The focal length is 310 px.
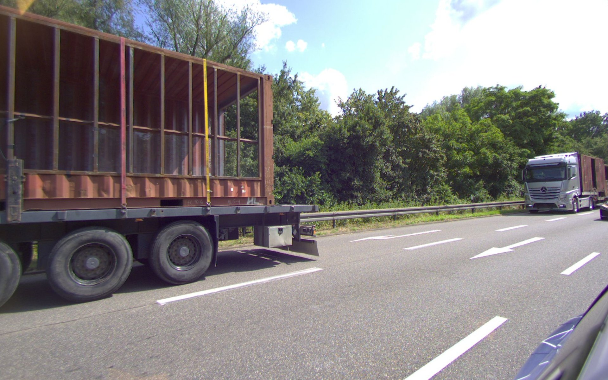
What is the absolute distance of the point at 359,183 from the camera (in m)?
18.0

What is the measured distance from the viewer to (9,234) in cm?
410

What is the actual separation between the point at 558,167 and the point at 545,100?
1982cm

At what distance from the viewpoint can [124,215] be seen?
15.5ft

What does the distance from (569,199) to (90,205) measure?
25.1 m

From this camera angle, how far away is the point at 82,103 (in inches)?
257

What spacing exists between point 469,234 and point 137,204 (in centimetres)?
1005

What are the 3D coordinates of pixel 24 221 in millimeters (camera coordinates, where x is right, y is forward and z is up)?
(-3540, 4039, -433)

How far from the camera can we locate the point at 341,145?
17.0 metres

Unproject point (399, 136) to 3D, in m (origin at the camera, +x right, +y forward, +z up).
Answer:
(6.97, 22.05, 3.35)

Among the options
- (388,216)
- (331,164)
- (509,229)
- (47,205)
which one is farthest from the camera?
(331,164)

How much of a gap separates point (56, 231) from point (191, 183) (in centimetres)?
203

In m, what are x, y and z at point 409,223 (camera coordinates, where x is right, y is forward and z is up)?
(5.07, 14.54, -1.64)

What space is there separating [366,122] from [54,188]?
1508cm

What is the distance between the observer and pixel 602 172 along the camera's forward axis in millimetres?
23964

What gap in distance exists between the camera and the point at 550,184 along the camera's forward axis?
20446mm

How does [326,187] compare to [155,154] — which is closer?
[155,154]

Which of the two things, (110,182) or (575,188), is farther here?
(575,188)

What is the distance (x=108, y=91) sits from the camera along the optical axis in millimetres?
4678

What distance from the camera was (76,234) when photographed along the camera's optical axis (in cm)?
458

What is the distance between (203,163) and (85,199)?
3635 millimetres

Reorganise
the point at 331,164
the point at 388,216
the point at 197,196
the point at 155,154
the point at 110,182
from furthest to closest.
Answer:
the point at 331,164, the point at 388,216, the point at 155,154, the point at 197,196, the point at 110,182

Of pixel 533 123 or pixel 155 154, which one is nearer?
pixel 155 154
